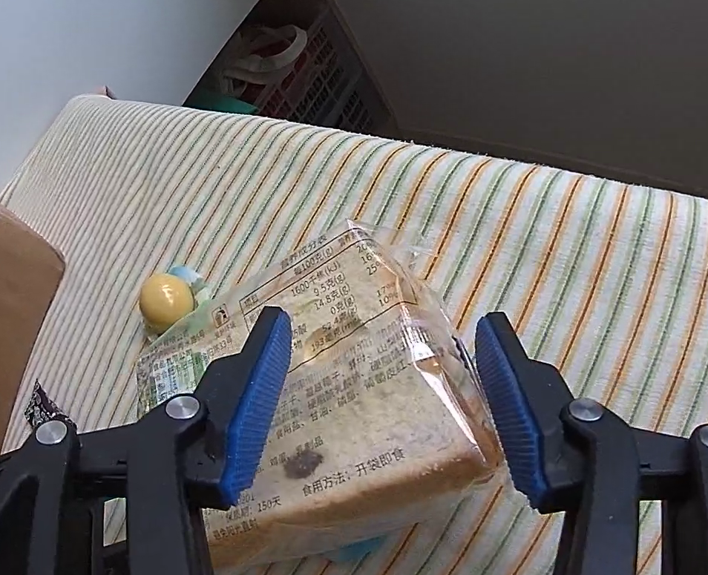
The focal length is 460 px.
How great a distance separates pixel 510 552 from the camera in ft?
0.402

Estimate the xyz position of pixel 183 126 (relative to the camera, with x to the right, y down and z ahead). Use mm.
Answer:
(-105, -94, 252)

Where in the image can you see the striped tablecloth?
[672,299]

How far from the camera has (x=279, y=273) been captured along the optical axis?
140 millimetres

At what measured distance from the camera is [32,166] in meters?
0.345

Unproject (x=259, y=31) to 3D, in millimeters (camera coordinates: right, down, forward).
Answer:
(-165, -420, 665)

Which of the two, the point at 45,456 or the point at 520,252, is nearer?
the point at 45,456

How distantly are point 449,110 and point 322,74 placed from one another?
0.833 ft

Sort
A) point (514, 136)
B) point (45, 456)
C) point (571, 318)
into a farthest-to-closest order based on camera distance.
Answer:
point (514, 136) → point (571, 318) → point (45, 456)

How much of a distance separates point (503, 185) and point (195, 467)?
140 mm

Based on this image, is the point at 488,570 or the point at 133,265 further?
the point at 133,265

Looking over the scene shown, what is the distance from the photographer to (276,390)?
107 millimetres

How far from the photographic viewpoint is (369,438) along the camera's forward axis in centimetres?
9.8

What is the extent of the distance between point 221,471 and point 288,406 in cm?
4.2

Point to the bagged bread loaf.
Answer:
(344, 403)

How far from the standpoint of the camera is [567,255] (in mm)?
144

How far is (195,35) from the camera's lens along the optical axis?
18.58 inches

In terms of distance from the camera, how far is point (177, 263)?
0.217 m
